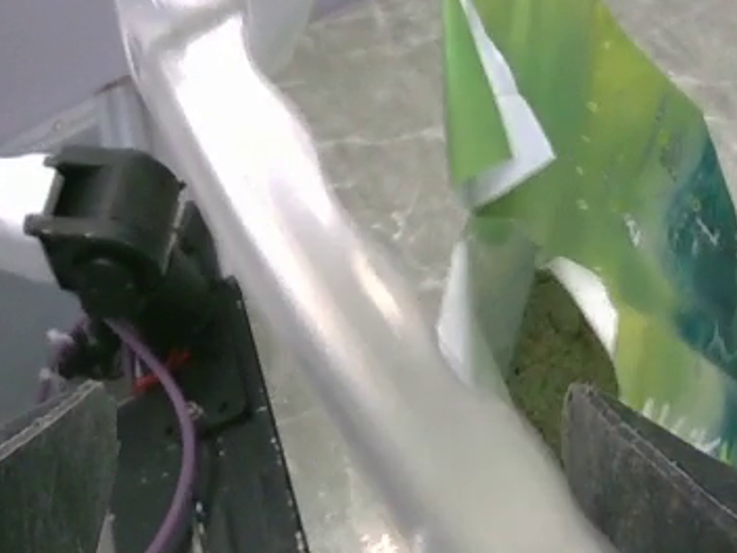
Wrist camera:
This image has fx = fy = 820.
The surface at 143,278 lies at a distance from the surface at 533,195 of about 31 centimetres.
In this image, the depth of the surface at 508,1 is roughly 24 centimetres.
The z-distance from the camera to the surface at 349,524 is 47 centimetres.
Between the surface at 533,195 and the surface at 143,278, the one closer to the camera is the surface at 533,195.
The actual distance between the surface at 57,215 and the surface at 508,1 is close to 32 centimetres.
The surface at 205,1 lies at roughly 15 centimetres from the camera.
The surface at 57,215 has a depth from the camera of 47 centimetres.
The distance between the lens and the surface at 397,32 is 69 centimetres.
